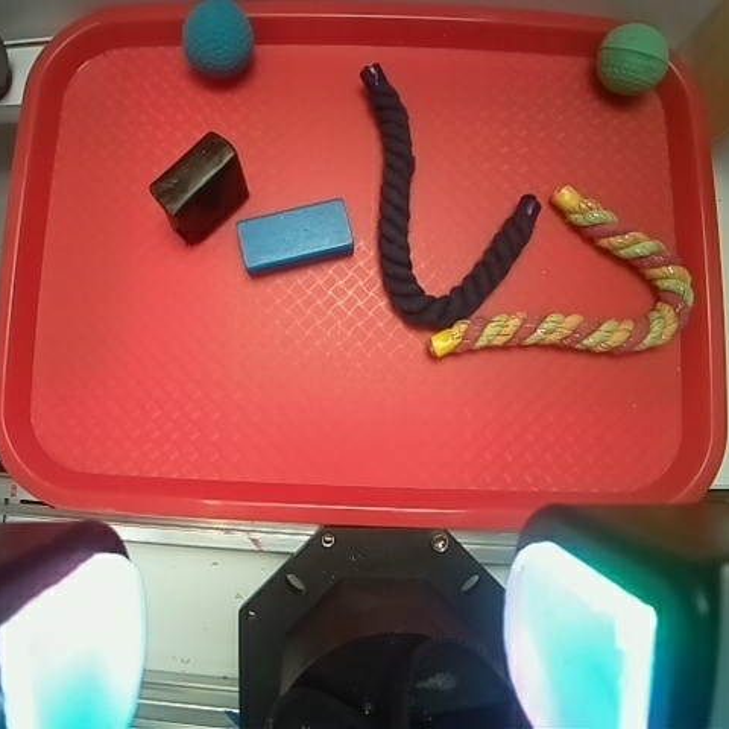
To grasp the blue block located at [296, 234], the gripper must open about 3.2 cm.
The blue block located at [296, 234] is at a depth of 28.4 cm.
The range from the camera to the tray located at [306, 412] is 28.7 cm.
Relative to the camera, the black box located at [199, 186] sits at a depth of 26.0 cm.
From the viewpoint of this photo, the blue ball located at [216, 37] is 28.0 cm away.
